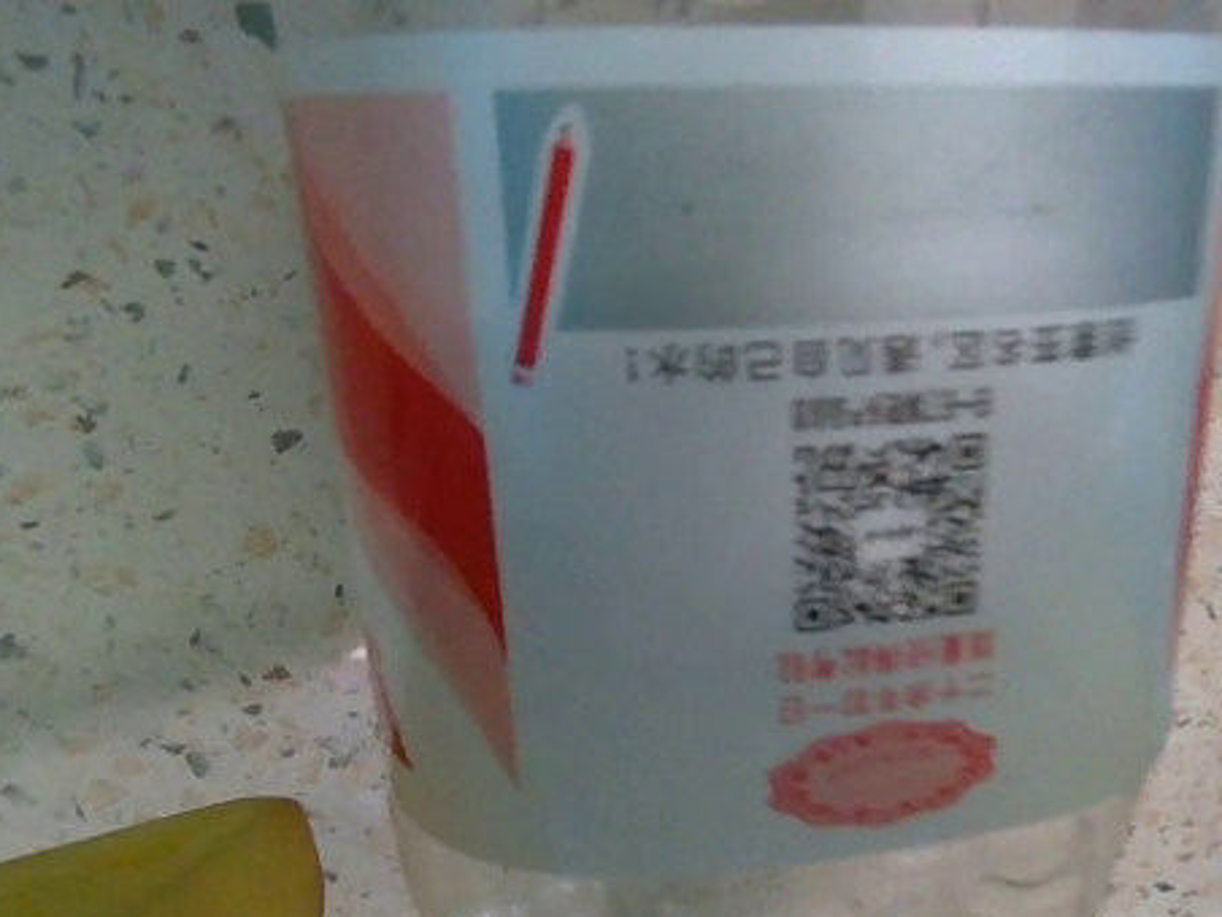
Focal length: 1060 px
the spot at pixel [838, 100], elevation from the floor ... 6.2 centimetres.
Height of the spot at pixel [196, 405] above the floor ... 0.0 centimetres.
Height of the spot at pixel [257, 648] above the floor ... 0.0 centimetres.
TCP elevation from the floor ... 3.7 centimetres.
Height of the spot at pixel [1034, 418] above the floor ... 6.2 centimetres.
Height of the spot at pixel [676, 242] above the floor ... 6.2 centimetres.
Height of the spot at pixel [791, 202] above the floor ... 6.1 centimetres.
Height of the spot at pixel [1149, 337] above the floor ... 6.1 centimetres.
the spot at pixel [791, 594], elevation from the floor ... 6.2 centimetres.
